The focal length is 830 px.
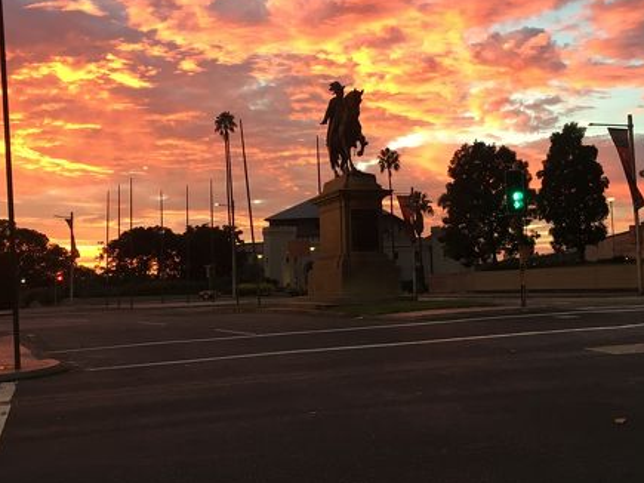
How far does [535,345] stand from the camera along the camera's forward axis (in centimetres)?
1611

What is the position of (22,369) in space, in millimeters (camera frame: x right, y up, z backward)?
(-6001, -2565, -16651)

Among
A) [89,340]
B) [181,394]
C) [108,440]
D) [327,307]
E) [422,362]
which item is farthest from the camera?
[327,307]

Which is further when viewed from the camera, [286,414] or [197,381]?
[197,381]

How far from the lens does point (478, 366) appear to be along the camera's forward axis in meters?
13.6

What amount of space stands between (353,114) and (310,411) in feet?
87.1

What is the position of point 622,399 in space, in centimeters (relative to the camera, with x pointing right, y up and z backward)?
(363, -190, -1014)

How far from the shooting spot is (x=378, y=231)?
111 ft

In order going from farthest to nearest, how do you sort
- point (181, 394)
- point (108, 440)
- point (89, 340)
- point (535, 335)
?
point (89, 340), point (535, 335), point (181, 394), point (108, 440)

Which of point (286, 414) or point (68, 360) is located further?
point (68, 360)

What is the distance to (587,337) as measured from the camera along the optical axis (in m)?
17.3

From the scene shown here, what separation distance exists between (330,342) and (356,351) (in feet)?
7.56

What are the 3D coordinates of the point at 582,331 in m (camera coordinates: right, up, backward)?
(5.79, -1.98, -18.58)

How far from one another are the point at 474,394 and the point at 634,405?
1.99 meters

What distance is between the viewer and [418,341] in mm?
18212

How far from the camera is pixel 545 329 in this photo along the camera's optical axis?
1939 cm

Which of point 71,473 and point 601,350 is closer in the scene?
point 71,473

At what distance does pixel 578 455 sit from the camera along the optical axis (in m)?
7.46

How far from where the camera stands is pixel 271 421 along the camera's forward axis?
9659 millimetres

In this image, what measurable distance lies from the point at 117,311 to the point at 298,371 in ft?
162

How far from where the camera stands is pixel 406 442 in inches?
324

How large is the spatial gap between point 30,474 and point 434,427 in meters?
4.05

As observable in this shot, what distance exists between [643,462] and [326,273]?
27.7 m
